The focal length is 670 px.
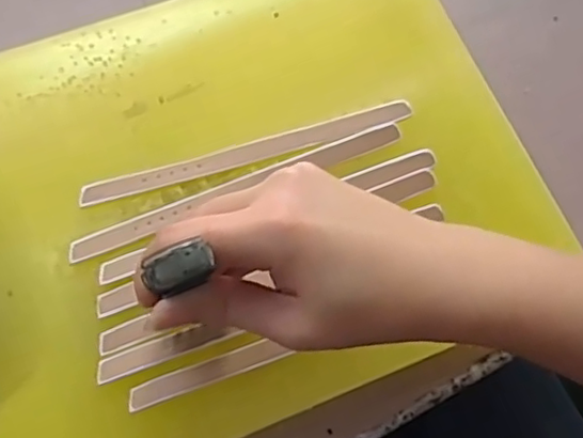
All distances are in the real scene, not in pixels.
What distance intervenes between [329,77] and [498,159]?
4.52 inches

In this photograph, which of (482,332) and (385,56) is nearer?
(482,332)

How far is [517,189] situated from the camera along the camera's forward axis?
38.7cm

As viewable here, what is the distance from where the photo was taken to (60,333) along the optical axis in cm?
36.3

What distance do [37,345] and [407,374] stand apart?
0.661 ft

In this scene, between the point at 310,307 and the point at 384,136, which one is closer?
the point at 310,307

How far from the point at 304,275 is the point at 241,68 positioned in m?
0.20

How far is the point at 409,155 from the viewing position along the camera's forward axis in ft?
1.30

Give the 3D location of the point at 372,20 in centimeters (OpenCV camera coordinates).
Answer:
(5.1, -12.6, 42.3)

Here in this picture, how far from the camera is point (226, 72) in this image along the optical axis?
16.30 inches

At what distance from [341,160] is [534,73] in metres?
0.15

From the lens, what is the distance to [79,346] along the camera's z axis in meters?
0.36

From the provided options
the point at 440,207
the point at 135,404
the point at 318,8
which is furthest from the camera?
the point at 318,8

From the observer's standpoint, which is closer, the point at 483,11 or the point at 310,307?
the point at 310,307

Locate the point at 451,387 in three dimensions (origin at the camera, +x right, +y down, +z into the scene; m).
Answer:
(0.089, 0.094, 0.372)

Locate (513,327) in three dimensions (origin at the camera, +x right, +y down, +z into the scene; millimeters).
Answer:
(88, 43, 266)

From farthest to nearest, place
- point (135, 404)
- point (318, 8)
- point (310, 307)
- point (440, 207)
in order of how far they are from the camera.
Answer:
point (318, 8) > point (440, 207) > point (135, 404) > point (310, 307)

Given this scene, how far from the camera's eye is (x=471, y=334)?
0.27 m

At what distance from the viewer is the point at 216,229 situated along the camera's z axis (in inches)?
9.89

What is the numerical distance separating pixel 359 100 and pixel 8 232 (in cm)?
22.0

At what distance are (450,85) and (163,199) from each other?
0.617 feet

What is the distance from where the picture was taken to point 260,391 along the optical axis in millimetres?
362

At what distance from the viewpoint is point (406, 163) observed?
15.55 inches
